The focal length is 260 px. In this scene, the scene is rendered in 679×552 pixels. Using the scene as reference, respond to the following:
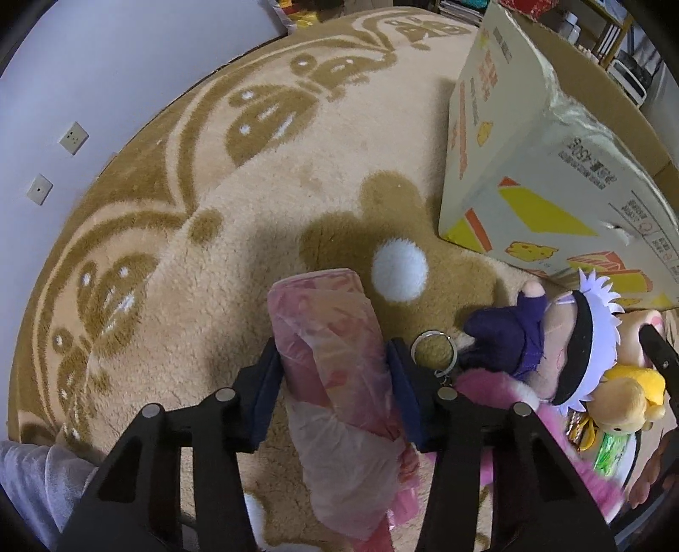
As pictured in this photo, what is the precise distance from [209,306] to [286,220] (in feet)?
0.211

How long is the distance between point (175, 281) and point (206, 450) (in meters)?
0.105

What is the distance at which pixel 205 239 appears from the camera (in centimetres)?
13.9

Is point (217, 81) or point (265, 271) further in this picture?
point (217, 81)

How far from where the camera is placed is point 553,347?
0.313 ft

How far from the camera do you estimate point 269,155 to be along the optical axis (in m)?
0.158

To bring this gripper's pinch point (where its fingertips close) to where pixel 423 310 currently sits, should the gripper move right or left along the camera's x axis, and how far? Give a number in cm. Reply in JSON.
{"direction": "right", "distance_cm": 4.7}

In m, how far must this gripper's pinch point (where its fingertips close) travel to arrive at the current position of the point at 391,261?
0.054

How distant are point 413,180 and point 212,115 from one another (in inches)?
7.17

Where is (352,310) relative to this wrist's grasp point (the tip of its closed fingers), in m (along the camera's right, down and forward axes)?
(0.007, -0.021, -0.023)

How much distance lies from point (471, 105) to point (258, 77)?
0.206m

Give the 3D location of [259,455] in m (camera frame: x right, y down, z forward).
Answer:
(-0.040, 0.095, 0.112)

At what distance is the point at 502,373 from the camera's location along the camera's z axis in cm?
9.2

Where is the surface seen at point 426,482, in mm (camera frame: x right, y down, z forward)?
(52, 117, 108)

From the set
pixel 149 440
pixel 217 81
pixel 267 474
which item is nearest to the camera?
pixel 149 440

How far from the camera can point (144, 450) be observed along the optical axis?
46 mm

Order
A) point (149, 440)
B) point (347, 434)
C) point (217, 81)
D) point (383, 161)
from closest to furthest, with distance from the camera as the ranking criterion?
point (149, 440), point (347, 434), point (383, 161), point (217, 81)

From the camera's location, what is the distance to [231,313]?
0.418ft

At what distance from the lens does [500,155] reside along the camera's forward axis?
72 millimetres

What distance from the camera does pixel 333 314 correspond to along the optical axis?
10.6 cm

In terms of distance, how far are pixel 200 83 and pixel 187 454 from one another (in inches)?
13.39

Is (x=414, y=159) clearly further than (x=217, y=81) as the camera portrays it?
No

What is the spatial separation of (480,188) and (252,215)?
0.395 ft

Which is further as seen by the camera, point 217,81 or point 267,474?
point 217,81

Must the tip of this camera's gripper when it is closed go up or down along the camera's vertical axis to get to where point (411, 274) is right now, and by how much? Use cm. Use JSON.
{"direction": "up", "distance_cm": 3.6}

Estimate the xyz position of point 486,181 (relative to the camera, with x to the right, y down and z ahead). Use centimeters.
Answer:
(5.8, -3.7, 8.4)

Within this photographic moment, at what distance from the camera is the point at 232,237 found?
5.52 inches
